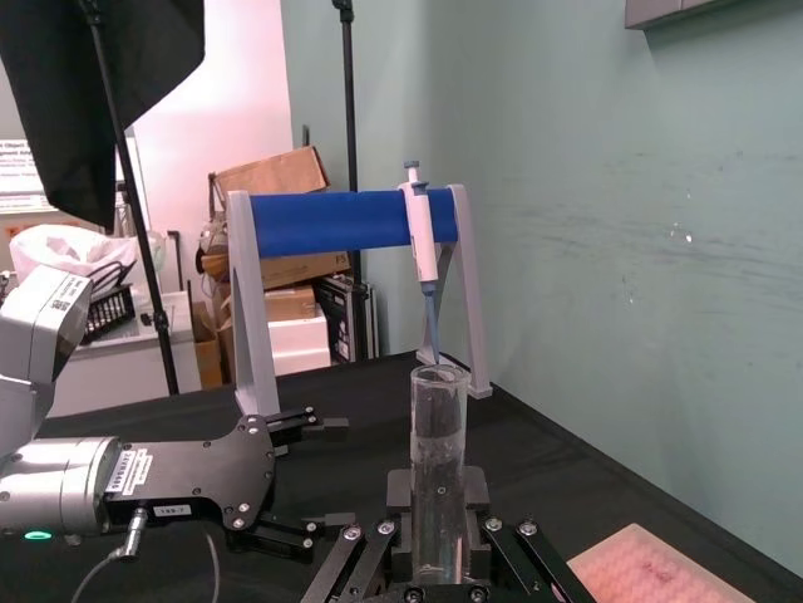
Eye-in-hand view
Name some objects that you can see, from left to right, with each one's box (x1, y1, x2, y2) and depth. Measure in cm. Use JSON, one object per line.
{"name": "black softbox", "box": [0, 0, 205, 229], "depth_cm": 88.9}
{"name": "white plastic bag", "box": [9, 225, 138, 283], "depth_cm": 123.6}
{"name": "black crate", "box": [82, 285, 136, 344], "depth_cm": 116.8}
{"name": "cardboard box", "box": [192, 303, 223, 389], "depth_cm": 203.4}
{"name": "cardboard box", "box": [202, 147, 350, 289], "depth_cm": 171.0}
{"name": "cardboard box", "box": [217, 307, 329, 382], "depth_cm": 169.4}
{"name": "white box", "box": [274, 347, 331, 376], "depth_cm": 169.5}
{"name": "white pipette", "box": [399, 161, 439, 363], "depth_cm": 58.5}
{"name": "pink pipette tip rack", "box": [570, 524, 754, 603], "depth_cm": 31.3}

